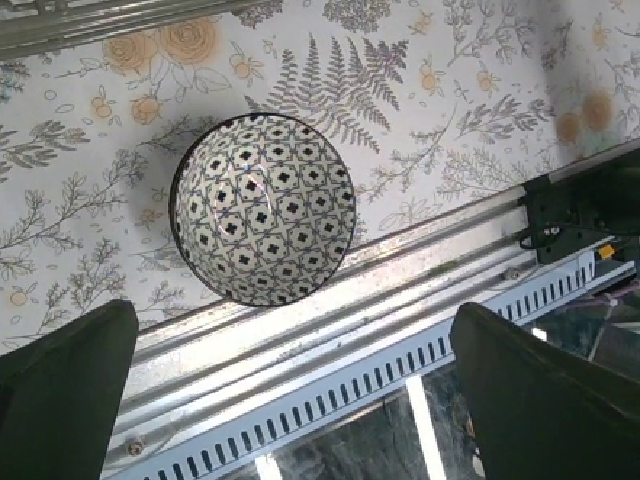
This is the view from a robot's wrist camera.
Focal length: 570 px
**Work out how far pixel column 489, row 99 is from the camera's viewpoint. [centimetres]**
48.2

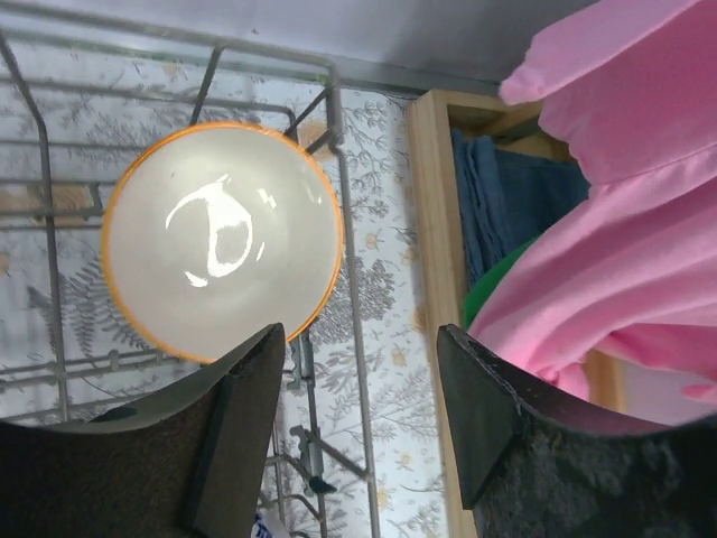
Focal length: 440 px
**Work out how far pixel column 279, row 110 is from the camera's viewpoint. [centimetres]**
38.5

